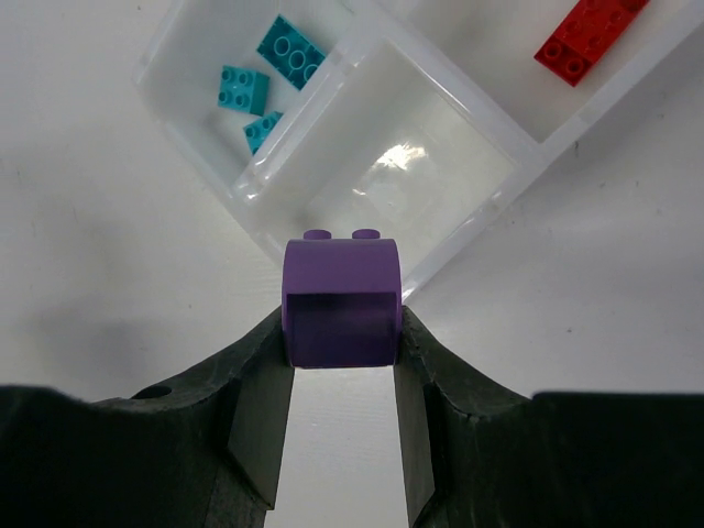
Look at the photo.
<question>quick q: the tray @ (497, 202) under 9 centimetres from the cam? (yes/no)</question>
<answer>No.</answer>
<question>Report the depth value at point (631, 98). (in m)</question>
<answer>Approximately 0.268 metres.</answer>
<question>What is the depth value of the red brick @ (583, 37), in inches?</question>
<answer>Approximately 10.0 inches.</answer>
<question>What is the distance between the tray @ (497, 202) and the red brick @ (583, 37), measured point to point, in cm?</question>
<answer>Approximately 12.4 centimetres.</answer>
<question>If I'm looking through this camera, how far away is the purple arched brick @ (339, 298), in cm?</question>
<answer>Approximately 11.3 centimetres.</answer>
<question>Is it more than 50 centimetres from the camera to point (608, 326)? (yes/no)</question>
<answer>No.</answer>
